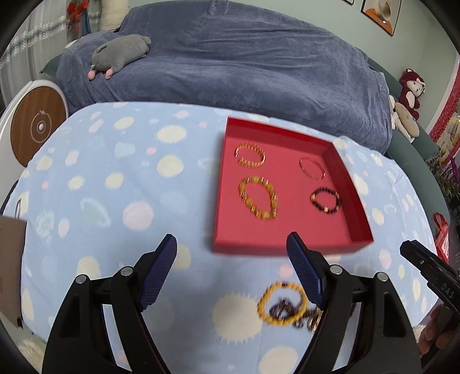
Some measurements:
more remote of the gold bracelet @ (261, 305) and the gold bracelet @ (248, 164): The gold bracelet @ (248, 164).
